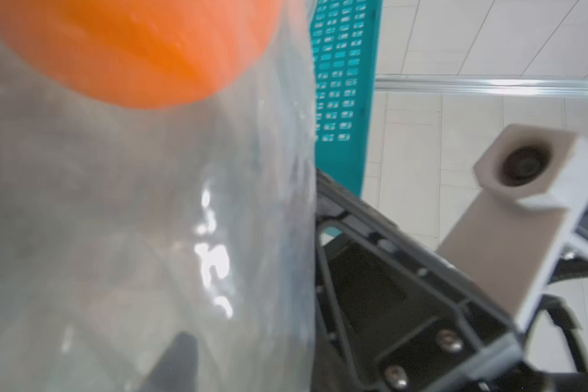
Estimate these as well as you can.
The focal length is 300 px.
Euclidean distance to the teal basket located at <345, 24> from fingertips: 29 cm
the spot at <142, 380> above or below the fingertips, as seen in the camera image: below
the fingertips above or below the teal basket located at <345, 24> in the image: below
